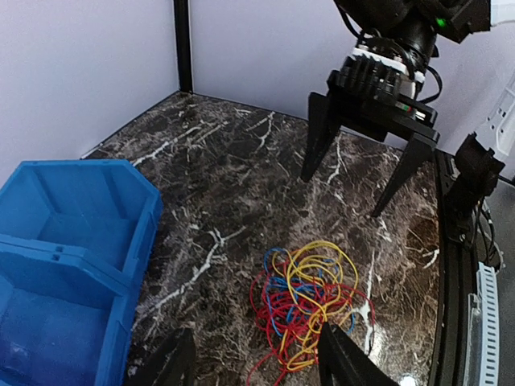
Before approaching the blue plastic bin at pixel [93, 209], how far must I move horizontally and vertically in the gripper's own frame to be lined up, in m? The gripper should go 0.253 m to the left and 0.093 m down.
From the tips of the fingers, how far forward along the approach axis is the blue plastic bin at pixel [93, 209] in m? I'd say 0.282 m.
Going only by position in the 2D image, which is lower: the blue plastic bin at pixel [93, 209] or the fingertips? In the 2D image, the fingertips appear lower than the blue plastic bin at pixel [93, 209].
